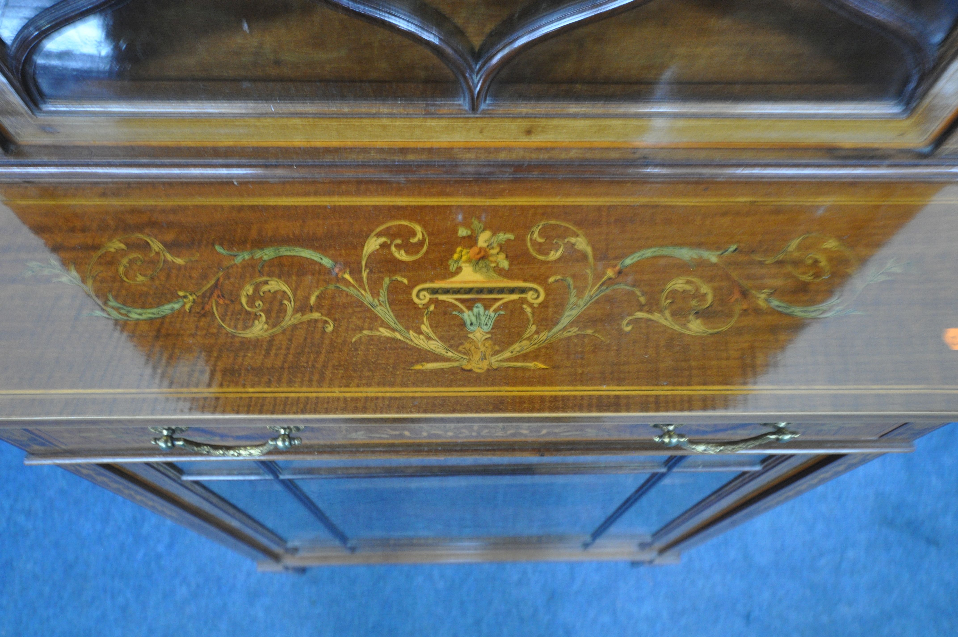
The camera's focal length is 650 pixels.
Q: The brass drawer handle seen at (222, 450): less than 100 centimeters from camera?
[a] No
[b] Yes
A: b
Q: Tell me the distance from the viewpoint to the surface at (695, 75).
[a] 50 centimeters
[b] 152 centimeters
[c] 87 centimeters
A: a
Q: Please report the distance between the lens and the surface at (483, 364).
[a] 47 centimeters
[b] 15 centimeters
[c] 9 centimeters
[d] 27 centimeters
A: a
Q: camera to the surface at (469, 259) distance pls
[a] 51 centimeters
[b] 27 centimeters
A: a
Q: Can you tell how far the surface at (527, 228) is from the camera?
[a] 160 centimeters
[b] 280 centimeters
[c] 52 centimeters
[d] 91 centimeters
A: c
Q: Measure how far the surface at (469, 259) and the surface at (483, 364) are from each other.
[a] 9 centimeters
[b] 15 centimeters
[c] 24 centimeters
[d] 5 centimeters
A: a
